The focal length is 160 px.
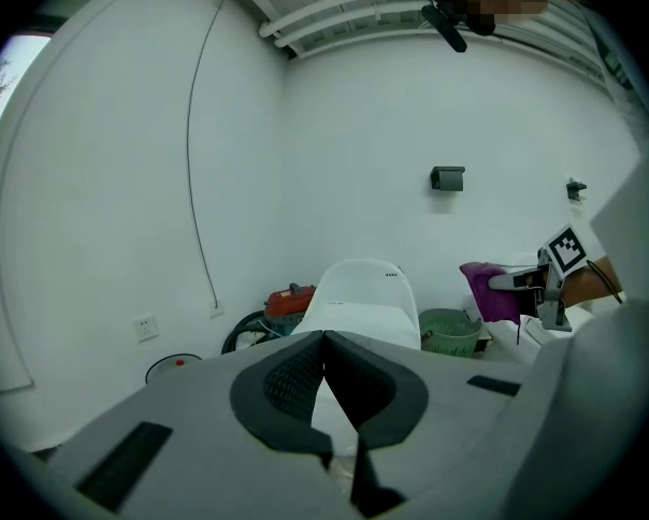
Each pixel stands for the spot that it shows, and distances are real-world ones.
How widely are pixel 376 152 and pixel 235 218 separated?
37.78 inches

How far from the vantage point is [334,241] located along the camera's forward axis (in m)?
1.080

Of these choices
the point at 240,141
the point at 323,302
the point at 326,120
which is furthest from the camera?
the point at 326,120

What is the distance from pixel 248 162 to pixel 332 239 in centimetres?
73.2

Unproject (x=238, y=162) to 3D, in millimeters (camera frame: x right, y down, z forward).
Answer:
(-500, -561, 780)

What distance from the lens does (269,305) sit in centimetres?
84.2

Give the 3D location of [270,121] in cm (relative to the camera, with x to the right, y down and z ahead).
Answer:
(-40.9, -104.5, 95.8)

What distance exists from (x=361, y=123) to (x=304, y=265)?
1.109 meters

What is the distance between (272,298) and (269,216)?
55.7 cm

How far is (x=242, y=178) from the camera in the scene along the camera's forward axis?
826 mm

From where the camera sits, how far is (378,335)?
0.445m

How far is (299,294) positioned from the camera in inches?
34.41

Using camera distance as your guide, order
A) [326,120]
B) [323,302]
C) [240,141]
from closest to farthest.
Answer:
[323,302] → [240,141] → [326,120]

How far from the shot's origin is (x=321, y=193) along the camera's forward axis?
107.1 cm

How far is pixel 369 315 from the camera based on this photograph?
1.799ft

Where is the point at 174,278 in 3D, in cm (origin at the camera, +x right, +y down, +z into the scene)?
(-62.6, 8.5, 53.3)

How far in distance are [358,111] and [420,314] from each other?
1422 mm

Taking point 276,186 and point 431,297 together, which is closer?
point 431,297

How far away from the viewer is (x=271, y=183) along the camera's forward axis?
105.1 centimetres

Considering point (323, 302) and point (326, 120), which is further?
point (326, 120)

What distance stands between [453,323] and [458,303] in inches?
5.63

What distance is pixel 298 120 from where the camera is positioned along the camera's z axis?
1.061 m

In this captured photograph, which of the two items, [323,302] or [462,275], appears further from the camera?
[462,275]
